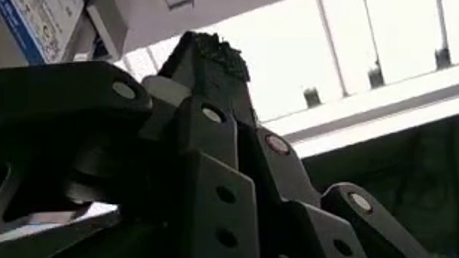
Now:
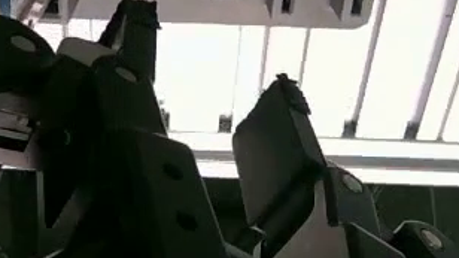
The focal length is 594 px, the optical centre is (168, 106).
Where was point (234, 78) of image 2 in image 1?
[306, 48]
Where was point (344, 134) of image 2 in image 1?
[439, 66]
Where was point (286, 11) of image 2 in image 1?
out of view
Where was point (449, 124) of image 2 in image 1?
out of view
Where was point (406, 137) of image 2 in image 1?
out of view
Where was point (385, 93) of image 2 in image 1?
out of view
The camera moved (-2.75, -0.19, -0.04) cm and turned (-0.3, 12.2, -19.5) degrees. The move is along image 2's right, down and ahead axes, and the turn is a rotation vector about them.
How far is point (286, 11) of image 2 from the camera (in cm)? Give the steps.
Match in image 1: out of view, so can't triangulate
Estimated depth ≈ 30.1 cm
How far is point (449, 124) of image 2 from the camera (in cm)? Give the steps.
Match in image 1: out of view, so can't triangulate
Estimated depth ≈ 36.9 cm
